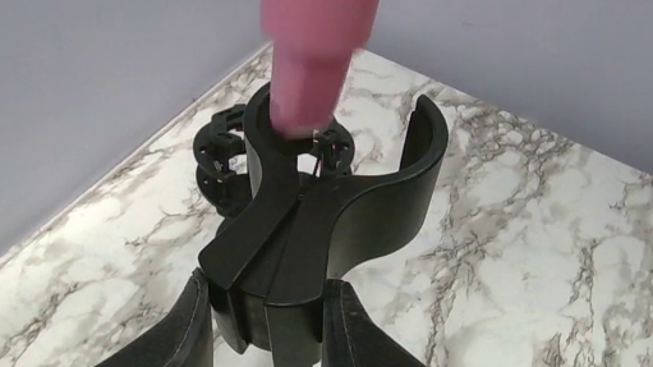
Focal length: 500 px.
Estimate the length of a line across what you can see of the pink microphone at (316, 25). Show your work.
True size ≈ 2.8 cm
Edge pixels: (262, 23), (370, 28)
Size in the image = sqrt((370 - 262)^2 + (28 - 23)^2) = 108 px
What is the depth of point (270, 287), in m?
0.129
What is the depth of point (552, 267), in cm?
54.3
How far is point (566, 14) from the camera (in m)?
0.609
